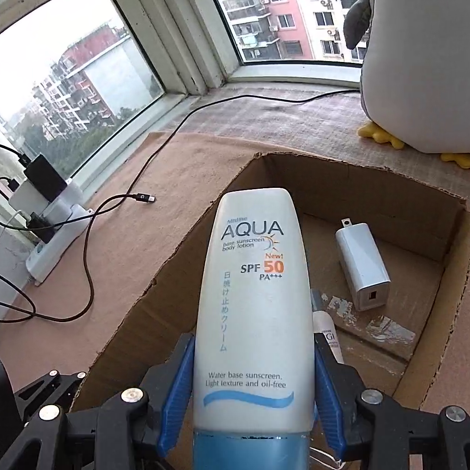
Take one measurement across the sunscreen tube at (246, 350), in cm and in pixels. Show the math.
True size ≈ 4.3 cm
Opposite edges: (195, 350), (313, 350)
Apparent size = 313 − 195 = 118 px
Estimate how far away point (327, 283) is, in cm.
20.8
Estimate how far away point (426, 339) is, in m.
0.147
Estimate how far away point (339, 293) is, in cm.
20.2
